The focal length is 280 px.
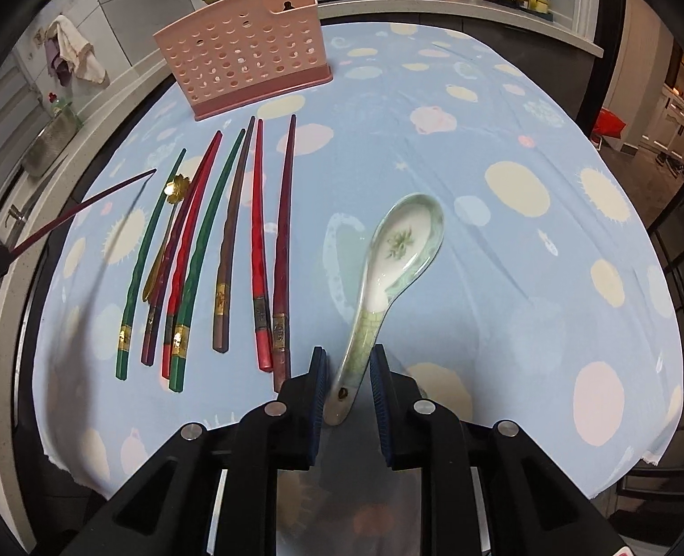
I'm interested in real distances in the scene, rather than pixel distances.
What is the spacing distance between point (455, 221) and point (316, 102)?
0.197 m

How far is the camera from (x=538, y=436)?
0.092 meters

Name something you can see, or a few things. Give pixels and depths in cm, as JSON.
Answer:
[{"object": "gold spoon", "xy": [166, 229], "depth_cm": 19.4}, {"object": "ceramic spoon", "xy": [390, 274], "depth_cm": 13.9}]

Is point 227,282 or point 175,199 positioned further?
point 175,199

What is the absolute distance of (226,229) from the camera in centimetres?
17.8

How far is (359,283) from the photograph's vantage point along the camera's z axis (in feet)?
0.474

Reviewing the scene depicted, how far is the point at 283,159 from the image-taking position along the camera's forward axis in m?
0.204

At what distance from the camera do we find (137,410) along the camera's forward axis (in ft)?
0.419

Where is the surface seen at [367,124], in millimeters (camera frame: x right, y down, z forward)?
(21, -131, 211)

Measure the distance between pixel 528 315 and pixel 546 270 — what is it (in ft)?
0.113

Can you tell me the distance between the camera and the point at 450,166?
17.5cm

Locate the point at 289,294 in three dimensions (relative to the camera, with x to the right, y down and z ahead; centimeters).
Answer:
(-2.9, 0.9, 14.9)

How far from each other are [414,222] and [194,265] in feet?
0.467

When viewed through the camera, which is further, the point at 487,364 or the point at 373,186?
the point at 373,186

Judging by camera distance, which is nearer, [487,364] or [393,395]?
[393,395]

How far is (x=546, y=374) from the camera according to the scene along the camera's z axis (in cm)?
10.5

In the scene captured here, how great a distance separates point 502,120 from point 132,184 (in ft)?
1.328

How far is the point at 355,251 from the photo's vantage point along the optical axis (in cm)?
15.4
